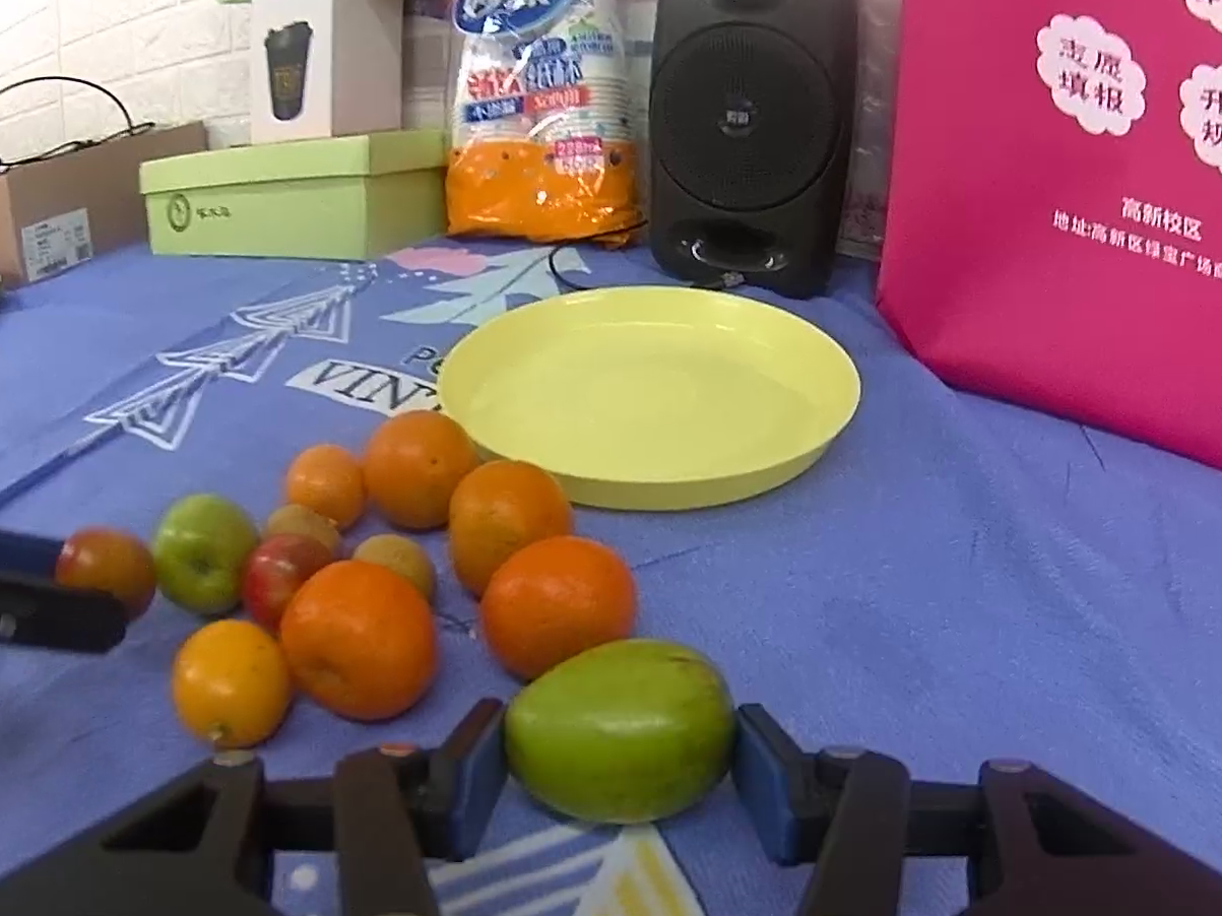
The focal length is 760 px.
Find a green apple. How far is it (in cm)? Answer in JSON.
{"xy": [204, 549], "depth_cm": 20.8}
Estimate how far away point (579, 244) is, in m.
0.522
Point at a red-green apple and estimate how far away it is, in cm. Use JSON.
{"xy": [105, 568], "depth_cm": 17.6}
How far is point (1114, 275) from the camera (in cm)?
30.5
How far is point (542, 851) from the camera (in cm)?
15.4
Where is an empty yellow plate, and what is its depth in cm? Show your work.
Location: (649, 389)
Edges: (437, 392), (858, 403)
Apparent size = √((858 - 437)² + (403 - 392)²) = 421 px
Real size ≈ 17.9 cm
Depth = focal length · real size / apparent size = 760 · 17.9 / 421 = 32.3 cm
